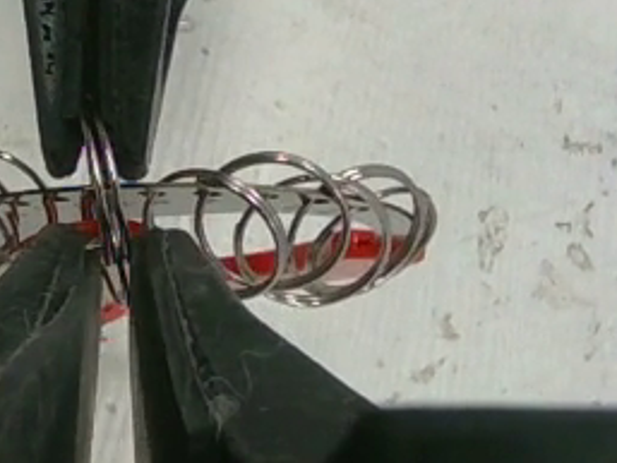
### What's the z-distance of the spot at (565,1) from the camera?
15.3 inches

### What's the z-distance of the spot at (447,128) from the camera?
14.2 inches

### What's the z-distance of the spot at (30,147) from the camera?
12.0 inches

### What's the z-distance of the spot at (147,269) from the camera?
4.9 inches

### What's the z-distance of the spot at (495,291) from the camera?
14.0 inches

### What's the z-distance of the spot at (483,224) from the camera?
14.1 inches

